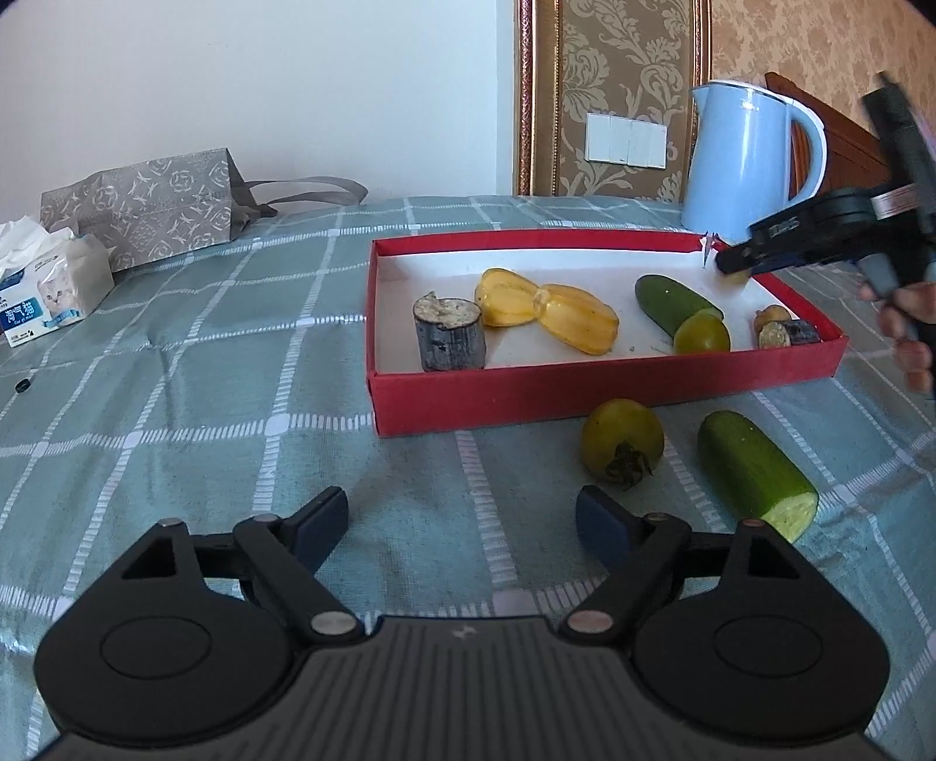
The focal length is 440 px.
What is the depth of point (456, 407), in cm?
18.7
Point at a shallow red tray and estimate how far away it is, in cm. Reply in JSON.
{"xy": [410, 403], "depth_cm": 18.2}
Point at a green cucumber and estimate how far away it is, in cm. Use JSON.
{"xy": [755, 479], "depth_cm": 13.7}
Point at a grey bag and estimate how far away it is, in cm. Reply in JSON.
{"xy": [164, 207], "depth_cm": 39.5}
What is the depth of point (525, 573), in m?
0.14
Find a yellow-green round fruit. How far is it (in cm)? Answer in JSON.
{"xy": [622, 437], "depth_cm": 15.7}
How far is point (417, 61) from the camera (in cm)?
60.1
